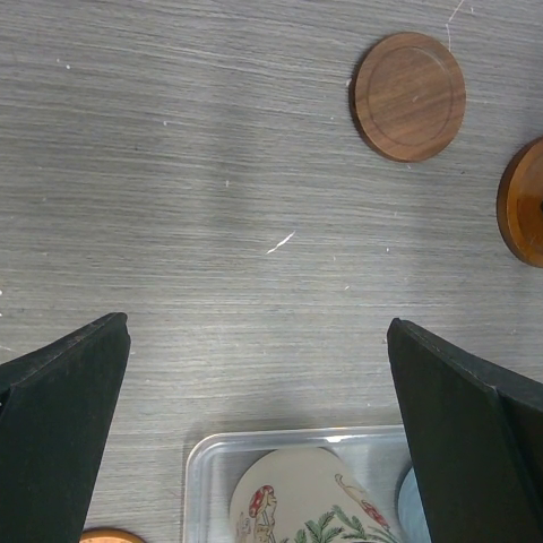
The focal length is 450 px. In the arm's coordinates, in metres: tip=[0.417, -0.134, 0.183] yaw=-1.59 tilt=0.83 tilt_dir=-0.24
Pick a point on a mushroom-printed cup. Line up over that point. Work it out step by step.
Mushroom-printed cup: at (298, 497)
Spot straight below the gripper: (205, 278)
Offset right in the image ≈ 0.052 m
Offset up in the image ≈ -0.132 m
Image right, in the arm's axes = (cos(yaw), sin(yaw)) = (cos(-1.59), sin(-1.59)) = (-0.019, -1.000)
Image up, in the arm's axes = (-sin(yaw), cos(yaw)) = (1.000, -0.019)
Move = offset right × image right + offset up × image up = 0.052 × (-0.019, -1.000) + (-0.132) × (1.000, -0.019) = (-0.133, -0.049) m
New position = tip + move = (0.417, -0.134) + (-0.133, -0.049) = (0.284, -0.183) m
Distance to move = √((-0.133)² + (-0.049)²) = 0.142 m
Lined up before moving (within 0.02 m)? 0.142 ≥ 0.02, so no
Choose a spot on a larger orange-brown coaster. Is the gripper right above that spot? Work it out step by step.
Larger orange-brown coaster: at (407, 95)
Spot straight below the gripper: (205, 278)
Offset right in the image ≈ 0.142 m
Offset up in the image ≈ 0.132 m
Image right, in the arm's axes = (cos(yaw), sin(yaw)) = (cos(-1.59), sin(-1.59)) = (-0.019, -1.000)
Image up, in the arm's axes = (-sin(yaw), cos(yaw)) = (1.000, -0.019)
Move = offset right × image right + offset up × image up = 0.142 × (-0.019, -1.000) + 0.132 × (1.000, -0.019) = (0.129, -0.145) m
New position = tip + move = (0.417, -0.134) + (0.129, -0.145) = (0.546, -0.279) m
Distance to move = √(0.129² + (-0.145)²) = 0.194 m
Lined up (within 0.02 m)? 0.194 ≥ 0.02, so no
